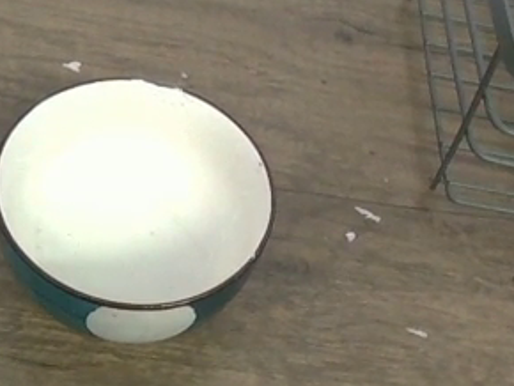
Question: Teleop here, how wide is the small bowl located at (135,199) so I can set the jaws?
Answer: roughly 11.4 centimetres

